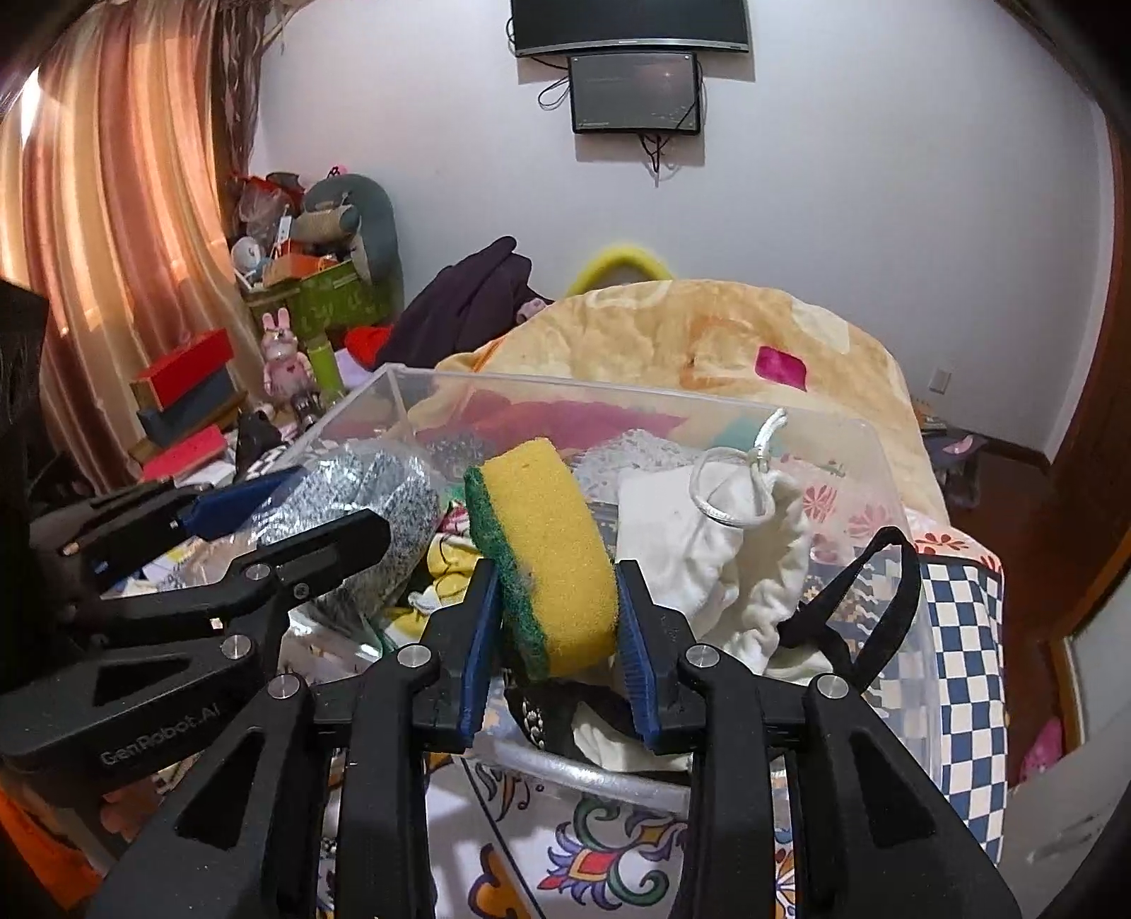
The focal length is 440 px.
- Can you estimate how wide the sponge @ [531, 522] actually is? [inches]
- About 1.1 inches
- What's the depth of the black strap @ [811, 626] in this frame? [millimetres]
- About 123 millimetres
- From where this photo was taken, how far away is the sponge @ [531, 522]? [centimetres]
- About 11.7 centimetres
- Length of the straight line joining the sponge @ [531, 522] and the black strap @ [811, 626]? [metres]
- About 0.101 metres
